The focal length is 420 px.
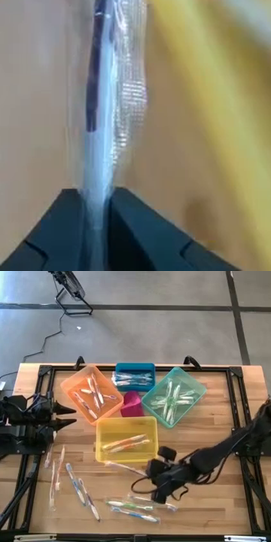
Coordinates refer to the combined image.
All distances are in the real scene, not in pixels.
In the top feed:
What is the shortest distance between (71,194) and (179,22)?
20.6 centimetres

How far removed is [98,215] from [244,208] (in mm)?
162

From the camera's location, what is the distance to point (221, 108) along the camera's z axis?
26.0 cm

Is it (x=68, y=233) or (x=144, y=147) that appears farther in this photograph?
(x=144, y=147)

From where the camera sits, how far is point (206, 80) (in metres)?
0.266

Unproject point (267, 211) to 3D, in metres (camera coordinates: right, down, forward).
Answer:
(0.069, 0.041, 0.240)

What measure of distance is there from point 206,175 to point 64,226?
6.86 inches

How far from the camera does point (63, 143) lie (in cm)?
24.6

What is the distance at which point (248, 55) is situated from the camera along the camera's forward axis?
27.3 centimetres

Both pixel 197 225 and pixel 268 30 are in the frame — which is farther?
pixel 268 30

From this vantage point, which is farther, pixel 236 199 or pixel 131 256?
pixel 236 199

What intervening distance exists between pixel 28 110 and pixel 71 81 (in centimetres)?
3.3

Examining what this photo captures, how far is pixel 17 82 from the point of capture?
0.846 ft

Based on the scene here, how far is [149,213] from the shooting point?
0.090m

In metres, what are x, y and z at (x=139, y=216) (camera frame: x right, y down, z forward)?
(0.000, 0.017, 0.088)

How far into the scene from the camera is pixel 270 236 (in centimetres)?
23.5

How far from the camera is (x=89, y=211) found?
92mm
